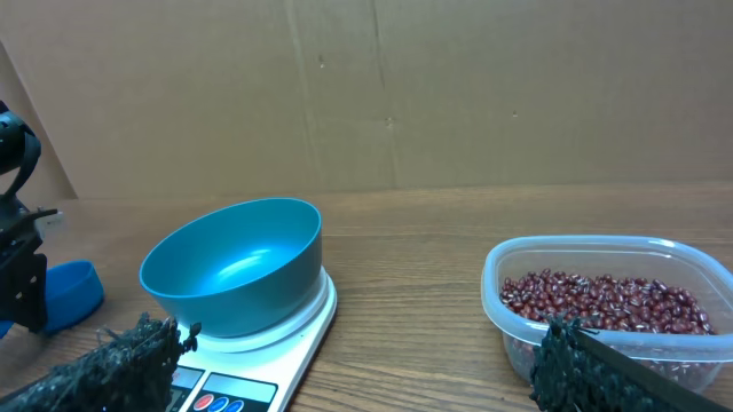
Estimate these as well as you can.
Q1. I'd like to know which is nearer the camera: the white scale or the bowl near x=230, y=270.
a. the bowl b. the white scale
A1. b. the white scale

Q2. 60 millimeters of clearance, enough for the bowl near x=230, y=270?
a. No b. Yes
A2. a. No

